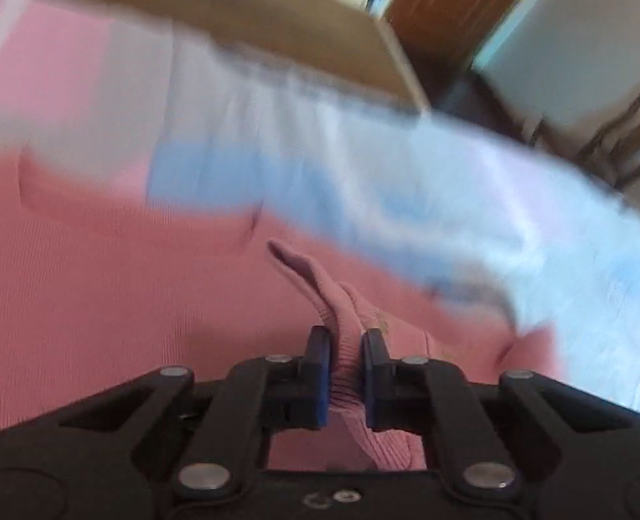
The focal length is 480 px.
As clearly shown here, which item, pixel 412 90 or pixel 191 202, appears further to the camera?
pixel 412 90

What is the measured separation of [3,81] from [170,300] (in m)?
0.21

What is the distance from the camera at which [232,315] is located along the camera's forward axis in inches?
10.13

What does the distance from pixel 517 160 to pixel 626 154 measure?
212.9 centimetres

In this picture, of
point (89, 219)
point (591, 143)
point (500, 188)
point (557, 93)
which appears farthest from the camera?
point (557, 93)

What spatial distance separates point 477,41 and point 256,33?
8.247 ft

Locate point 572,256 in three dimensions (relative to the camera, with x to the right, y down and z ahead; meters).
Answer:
(0.283, 0.000, 0.490)

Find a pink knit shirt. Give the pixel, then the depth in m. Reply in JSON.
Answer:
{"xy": [35, 277], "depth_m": 0.214}

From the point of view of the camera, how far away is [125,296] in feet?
0.77

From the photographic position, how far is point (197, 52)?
39.6cm

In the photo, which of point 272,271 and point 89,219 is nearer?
point 89,219

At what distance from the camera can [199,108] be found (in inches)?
13.96

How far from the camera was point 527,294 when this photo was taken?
0.41 metres

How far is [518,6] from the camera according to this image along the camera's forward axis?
9.596 feet

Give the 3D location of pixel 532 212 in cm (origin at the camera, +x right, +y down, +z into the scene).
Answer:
(23.9, -5.1, 50.5)

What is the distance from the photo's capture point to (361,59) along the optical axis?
146.1 cm

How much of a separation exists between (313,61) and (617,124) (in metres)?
1.89

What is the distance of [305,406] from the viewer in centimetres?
10.2
